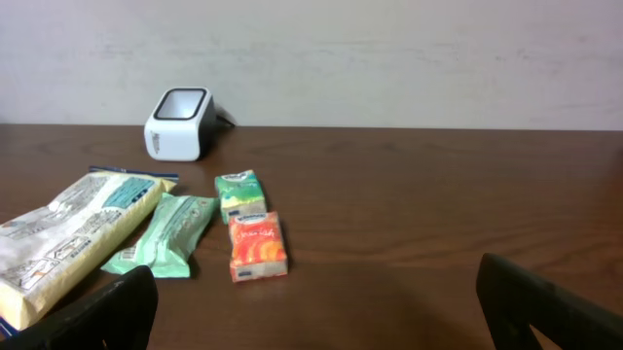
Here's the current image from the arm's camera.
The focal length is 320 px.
### Compared with the jaws, is the packet at <258, 262> on the left or the right?
Left

### Ignoring left-right and up-down, how far ahead of the fingers along the gripper's pointing direction is the pale green pouch at <165, 246>?
6 in

### Work out how far left or right the pale green pouch at <165, 246> is from the claw.
Left by 5 in

### How far must the jaws travel forward to reach the level of the packet at <258, 262>?
6 in

